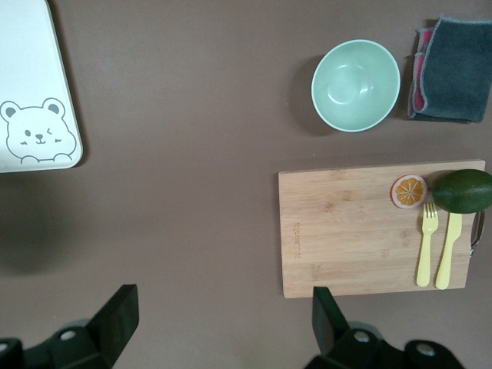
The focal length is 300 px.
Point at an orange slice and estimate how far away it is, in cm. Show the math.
Pixel: (409, 190)
Opposite edges: (390, 191), (427, 191)
Span in pixels = 427 - 390 = 37 px
Physical span ~ 5.8 cm
Distance = focal length * physical span / span in pixels = 300 * 5.8 / 37 = 47.0 cm
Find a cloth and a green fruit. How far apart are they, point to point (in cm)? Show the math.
Cloth: pixel (450, 88), depth ~ 43.1 cm
Green fruit: pixel (462, 191), depth ~ 42.7 cm
Offset in the image plane ~ 15.1 cm
Depth offset = 43.1 - 42.7 = 0.4 cm
Total distance = sqrt(offset in the image plane**2 + depth offset**2) = sqrt(15.1**2 + 0.4**2) = 15.1 cm
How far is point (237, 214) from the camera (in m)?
0.52
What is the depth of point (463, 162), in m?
0.47
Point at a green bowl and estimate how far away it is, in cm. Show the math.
Pixel: (356, 80)
Opposite edges: (325, 55), (386, 115)
Span in pixels = sqrt((386 - 325)**2 + (115 - 55)**2) = 86 px
Physical span ~ 11.8 cm
Distance = focal length * physical span / span in pixels = 300 * 11.8 / 86 = 41.2 cm
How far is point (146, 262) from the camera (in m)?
0.55
